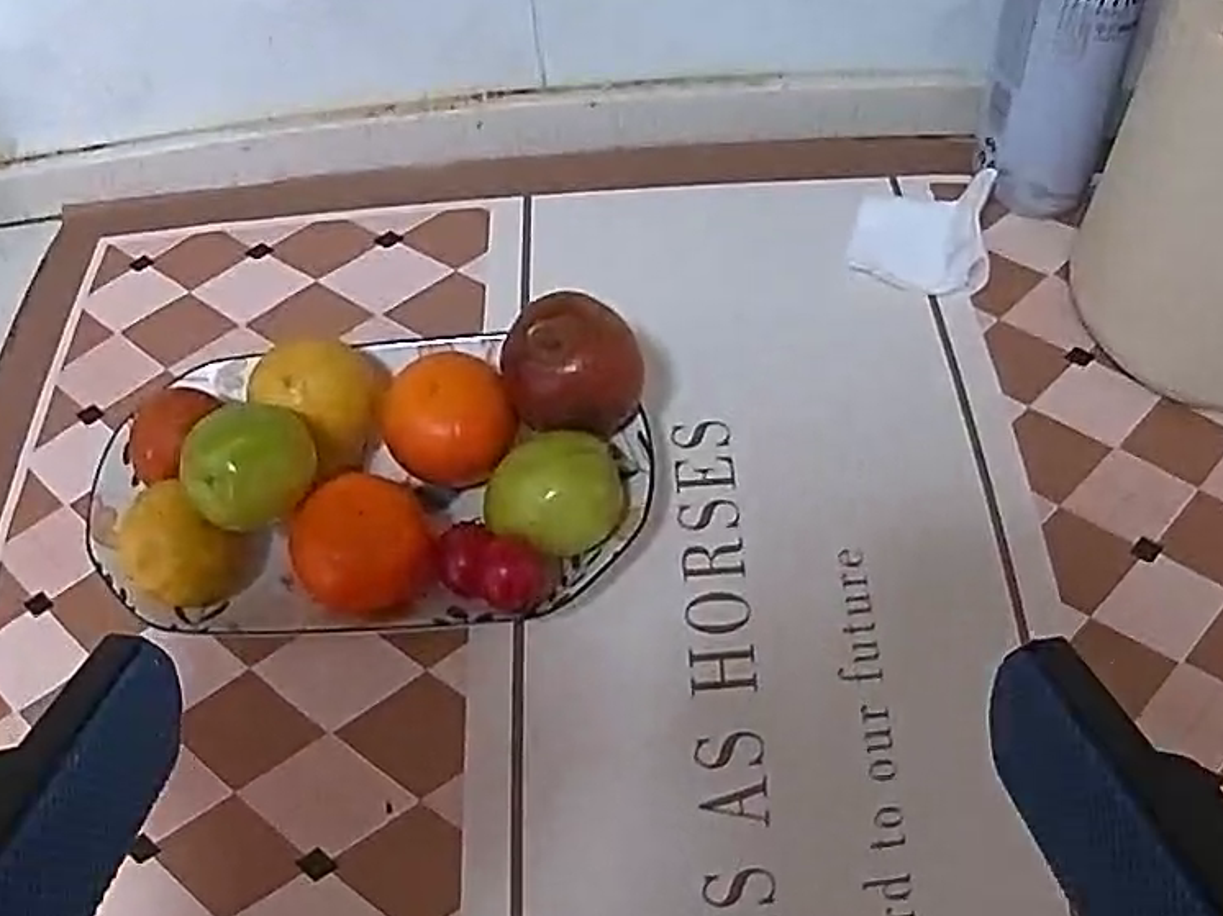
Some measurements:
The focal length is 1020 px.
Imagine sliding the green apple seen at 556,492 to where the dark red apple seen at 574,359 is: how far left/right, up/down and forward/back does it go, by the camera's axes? right by 8 mm, then up by 56 mm, then forward by 16 mm
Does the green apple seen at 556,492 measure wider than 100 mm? no
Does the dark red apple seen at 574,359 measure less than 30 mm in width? no
